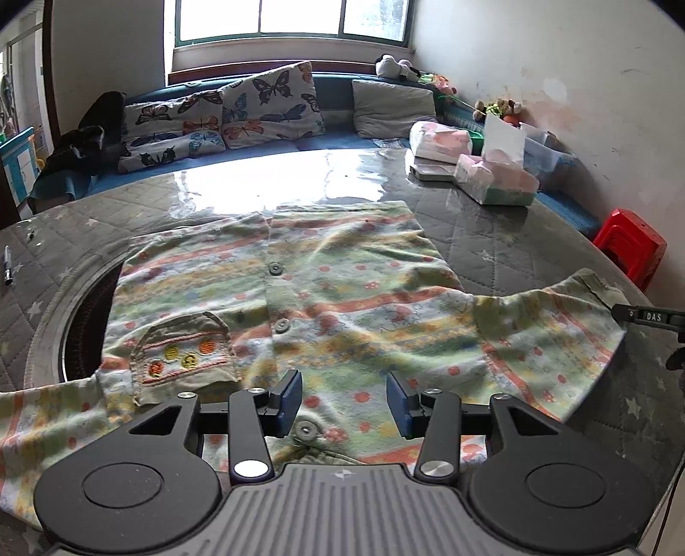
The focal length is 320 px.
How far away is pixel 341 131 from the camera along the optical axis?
1.82 m

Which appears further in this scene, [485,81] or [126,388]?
[485,81]

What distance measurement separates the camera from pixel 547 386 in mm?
215

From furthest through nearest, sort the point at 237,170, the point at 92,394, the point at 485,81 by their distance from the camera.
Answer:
the point at 485,81
the point at 237,170
the point at 92,394

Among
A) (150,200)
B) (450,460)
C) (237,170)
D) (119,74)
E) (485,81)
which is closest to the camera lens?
(450,460)

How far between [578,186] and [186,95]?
2329 mm

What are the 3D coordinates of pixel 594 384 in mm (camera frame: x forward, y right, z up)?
(215, 229, -78)

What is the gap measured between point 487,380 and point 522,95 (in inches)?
84.29

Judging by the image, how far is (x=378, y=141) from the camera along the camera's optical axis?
170.8 cm

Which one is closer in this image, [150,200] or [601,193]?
[150,200]

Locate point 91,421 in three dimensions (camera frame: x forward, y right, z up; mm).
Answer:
(157, -179, -86)

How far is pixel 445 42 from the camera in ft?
6.06

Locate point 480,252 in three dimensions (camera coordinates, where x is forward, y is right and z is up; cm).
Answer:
(34.6, 16.1, 5.6)

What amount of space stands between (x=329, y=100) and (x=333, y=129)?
204 millimetres

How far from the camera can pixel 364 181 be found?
1.507 ft

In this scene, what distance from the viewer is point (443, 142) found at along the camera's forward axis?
1.795 ft

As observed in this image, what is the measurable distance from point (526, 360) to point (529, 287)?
0.11 m

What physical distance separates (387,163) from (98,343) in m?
0.52

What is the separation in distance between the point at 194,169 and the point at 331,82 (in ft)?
5.48

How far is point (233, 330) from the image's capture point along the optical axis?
23.4 centimetres

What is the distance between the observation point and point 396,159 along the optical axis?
554 mm

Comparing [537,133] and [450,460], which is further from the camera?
[537,133]

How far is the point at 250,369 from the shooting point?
210 mm
